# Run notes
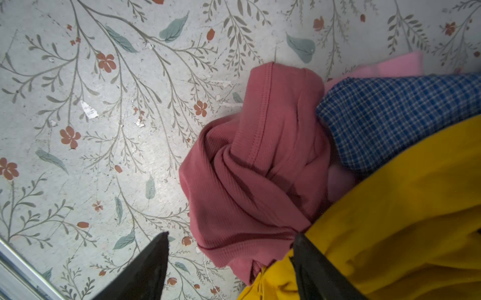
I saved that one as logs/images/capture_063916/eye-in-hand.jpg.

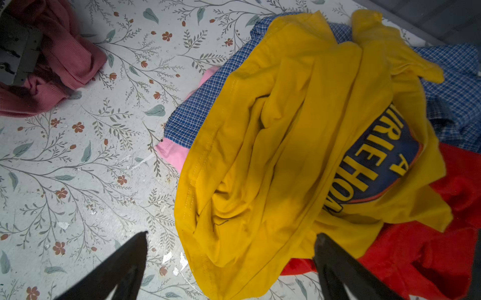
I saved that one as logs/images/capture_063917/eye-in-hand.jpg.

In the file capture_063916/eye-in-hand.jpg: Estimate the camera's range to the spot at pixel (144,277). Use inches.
2.6 inches
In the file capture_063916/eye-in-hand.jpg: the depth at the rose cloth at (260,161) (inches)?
4.8 inches
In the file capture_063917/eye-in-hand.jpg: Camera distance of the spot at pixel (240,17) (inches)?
12.0 inches
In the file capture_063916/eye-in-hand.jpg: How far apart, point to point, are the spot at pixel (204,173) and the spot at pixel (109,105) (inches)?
4.5 inches
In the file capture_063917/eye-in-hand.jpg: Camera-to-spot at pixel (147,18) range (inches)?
11.5 inches
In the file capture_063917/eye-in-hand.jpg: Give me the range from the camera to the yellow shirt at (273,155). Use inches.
7.2 inches
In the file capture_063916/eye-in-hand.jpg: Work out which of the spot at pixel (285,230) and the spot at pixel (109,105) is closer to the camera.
the spot at pixel (285,230)
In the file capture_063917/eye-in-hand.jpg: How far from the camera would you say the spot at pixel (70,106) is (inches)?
10.6 inches
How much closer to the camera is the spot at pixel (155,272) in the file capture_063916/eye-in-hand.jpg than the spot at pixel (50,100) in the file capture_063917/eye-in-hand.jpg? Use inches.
6.7 inches
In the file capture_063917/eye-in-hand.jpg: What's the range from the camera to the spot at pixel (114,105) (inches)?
10.8 inches
